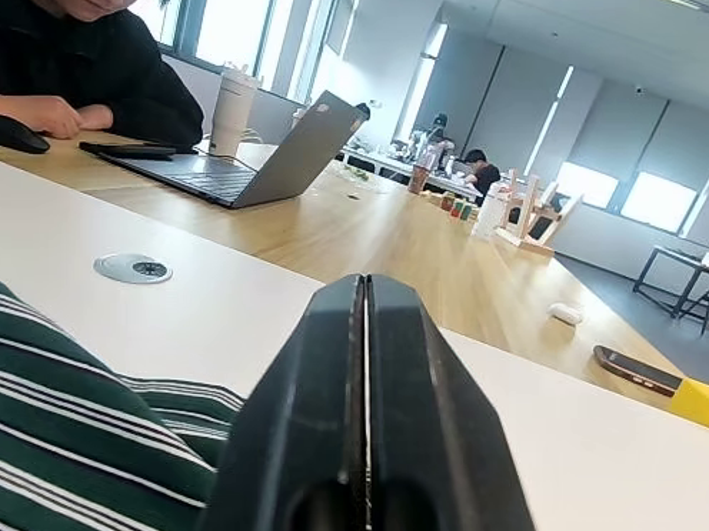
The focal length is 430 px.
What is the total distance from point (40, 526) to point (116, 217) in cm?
38.1

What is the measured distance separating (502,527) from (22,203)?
1.771 feet

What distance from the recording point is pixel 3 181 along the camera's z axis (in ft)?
1.586

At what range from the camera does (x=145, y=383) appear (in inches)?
9.81

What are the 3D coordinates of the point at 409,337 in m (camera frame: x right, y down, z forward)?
(0.009, 0.012, 0.070)

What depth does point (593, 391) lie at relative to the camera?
0.487 meters

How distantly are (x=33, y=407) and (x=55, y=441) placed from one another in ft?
0.067

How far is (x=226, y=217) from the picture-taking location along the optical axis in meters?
0.677

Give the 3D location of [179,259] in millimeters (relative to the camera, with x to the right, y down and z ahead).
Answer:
(-177, -6, 438)

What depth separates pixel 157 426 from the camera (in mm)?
199

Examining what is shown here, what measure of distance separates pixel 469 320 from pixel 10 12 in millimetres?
909

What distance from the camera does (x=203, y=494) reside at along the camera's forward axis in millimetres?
186

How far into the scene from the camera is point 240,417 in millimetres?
64

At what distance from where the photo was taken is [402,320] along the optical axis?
0.074m

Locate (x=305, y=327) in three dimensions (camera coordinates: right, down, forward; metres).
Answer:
(-0.008, 0.011, 0.074)

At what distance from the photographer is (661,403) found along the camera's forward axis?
1.819 feet

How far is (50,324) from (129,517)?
0.112 meters
